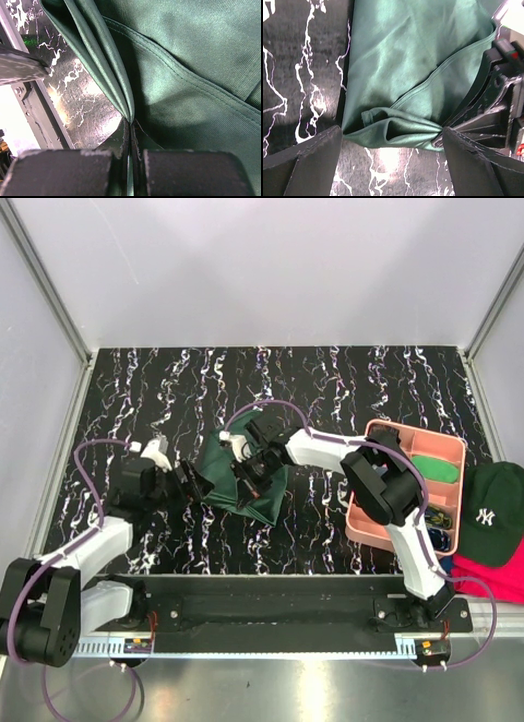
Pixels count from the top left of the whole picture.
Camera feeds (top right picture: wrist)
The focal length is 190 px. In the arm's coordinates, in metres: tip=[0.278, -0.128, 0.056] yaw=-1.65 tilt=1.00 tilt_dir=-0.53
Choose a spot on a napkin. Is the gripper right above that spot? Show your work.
Napkin: at (410, 61)
Going straight down, the gripper lands at: (378, 128)
Gap right in the image ≈ 0.053 m
Gap up in the image ≈ 0.070 m
Image right, in the arm's axes = (cos(yaw), sin(yaw)) = (cos(-1.65), sin(-1.65)) = (-0.079, -0.997)
Image up, in the arm's axes = (-sin(yaw), cos(yaw)) = (0.997, -0.079)
Move = gap right · image right + gap up · image up = 0.053 · (-0.079, -0.997) + 0.070 · (0.997, -0.079) = (0.066, -0.058) m
Goal = tip + move = (0.278, -0.128) + (0.066, -0.058) = (0.344, -0.186) m
Length of the move = √(0.066² + (-0.058)²) = 0.088 m
Lined up (within 0.02 m)? 0.088 ≥ 0.02, so no
